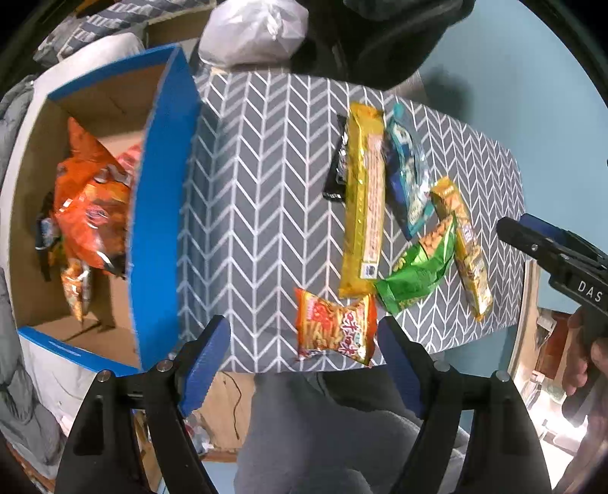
Operator: Where in the image can you see a teal bag?
Robot: [409, 171]
Operator: Where in the image can you see a small orange noodle packet?
Robot: [334, 327]
Operator: In the actual world, the surface at [142, 167] is how far from the surface at [261, 309] in millimetres?
Robot: Around 186 mm, point to point.
Operator: Does the surface at [317, 121] or the blue cardboard box at [163, 213] sit farther from the camera?
Robot: Farther: the surface at [317, 121]
Operator: Do you see a green bag anywhere?
Robot: yes
